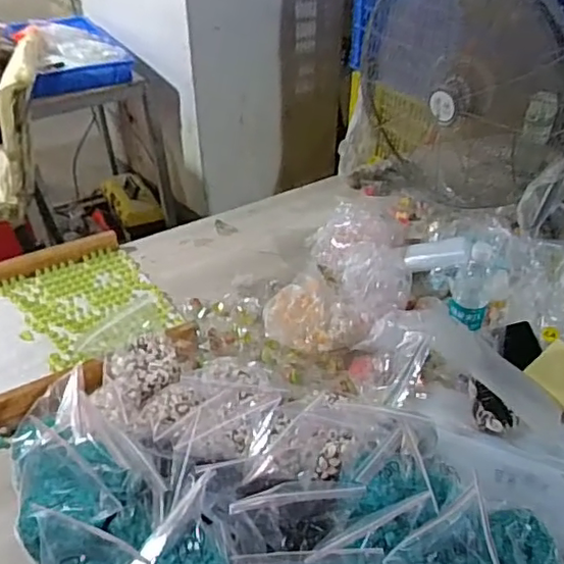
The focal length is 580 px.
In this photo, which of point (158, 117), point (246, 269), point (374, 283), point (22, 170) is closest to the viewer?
point (374, 283)

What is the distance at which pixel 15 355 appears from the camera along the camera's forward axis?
106.0cm

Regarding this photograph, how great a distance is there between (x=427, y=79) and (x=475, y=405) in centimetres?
71.9

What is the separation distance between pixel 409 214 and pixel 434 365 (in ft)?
1.69

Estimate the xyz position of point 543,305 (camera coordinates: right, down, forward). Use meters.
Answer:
(0.479, 0.045, 1.033)

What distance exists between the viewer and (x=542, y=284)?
3.418 feet

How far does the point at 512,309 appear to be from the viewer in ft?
3.52

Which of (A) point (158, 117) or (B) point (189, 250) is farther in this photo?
(A) point (158, 117)

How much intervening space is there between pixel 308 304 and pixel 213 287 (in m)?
0.26

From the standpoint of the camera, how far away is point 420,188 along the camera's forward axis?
144.5 centimetres

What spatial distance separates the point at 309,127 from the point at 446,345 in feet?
5.13

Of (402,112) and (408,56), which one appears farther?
(402,112)

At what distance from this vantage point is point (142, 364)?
937mm

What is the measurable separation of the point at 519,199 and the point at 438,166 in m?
0.24

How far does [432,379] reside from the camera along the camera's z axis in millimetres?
991

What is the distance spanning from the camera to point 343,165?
149.4cm

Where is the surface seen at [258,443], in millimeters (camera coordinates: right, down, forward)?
(-30, 220, 771)

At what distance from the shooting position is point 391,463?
72.2cm

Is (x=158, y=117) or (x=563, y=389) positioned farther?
(x=158, y=117)

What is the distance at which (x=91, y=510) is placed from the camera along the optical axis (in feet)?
2.31

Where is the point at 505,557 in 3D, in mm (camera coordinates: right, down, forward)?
(267, 329, 633)

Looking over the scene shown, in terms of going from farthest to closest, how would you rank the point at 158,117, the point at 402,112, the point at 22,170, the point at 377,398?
the point at 158,117, the point at 22,170, the point at 402,112, the point at 377,398

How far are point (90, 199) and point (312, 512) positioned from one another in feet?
7.06
